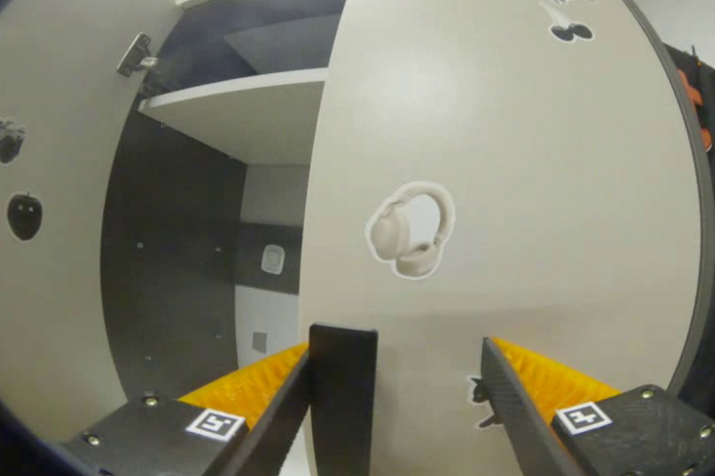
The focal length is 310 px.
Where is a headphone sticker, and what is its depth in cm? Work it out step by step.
Position in the image: (401, 247)
Endpoints: (380, 202), (444, 248)
Span in pixels = √((444 − 380)² + (248 − 202)²) = 79 px
True span ≈ 4.2 cm
Depth = focal length × true span ÷ span in pixels = 310 × 4.2 ÷ 79 = 16.5 cm
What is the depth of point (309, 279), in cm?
15.9
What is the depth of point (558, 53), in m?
0.17
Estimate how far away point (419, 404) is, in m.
0.15
